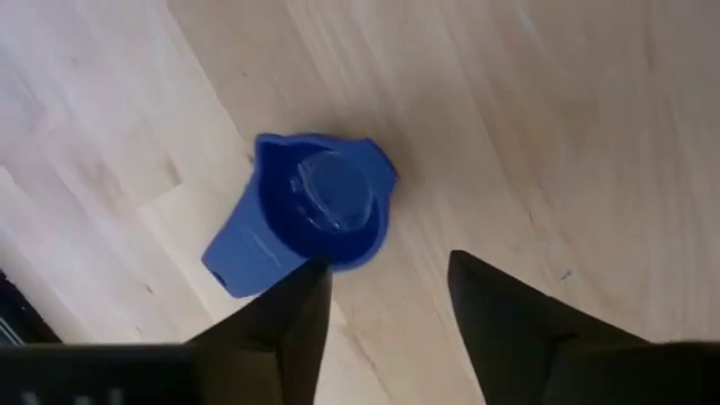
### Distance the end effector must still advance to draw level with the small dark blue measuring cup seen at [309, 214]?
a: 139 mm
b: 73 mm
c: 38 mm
c

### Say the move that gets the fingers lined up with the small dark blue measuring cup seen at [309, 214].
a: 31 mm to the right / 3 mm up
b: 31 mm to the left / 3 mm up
b

